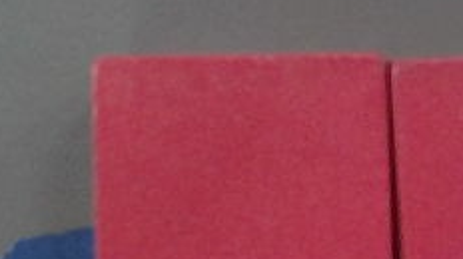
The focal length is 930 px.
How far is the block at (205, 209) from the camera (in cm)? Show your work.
Physical size ≈ 4.8 cm
Endpoints: (97, 211), (390, 206)
Size in the image = sqrt((390 - 97)^2 + (211 - 206)^2) = 293 px
Depth = focal length * physical size / size in the image = 930 * 4.8 / 293 = 15.2 cm
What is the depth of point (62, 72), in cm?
20.2
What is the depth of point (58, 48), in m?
0.20
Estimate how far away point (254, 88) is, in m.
0.15
